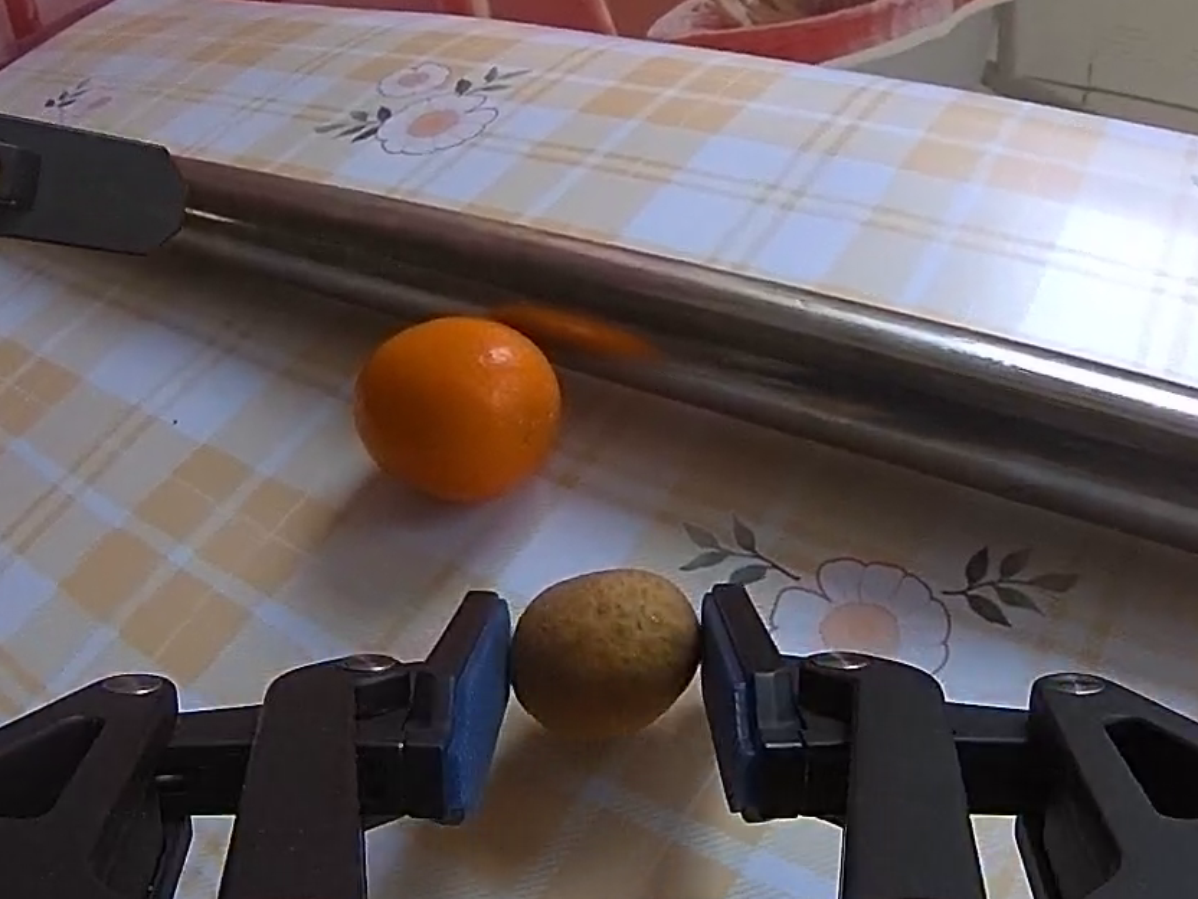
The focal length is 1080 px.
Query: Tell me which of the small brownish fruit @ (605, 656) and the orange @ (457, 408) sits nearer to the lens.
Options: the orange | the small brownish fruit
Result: the small brownish fruit
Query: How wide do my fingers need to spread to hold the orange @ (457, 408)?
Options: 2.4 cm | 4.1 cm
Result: 4.1 cm
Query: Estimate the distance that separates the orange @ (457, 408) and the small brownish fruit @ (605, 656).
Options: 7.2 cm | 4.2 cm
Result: 7.2 cm
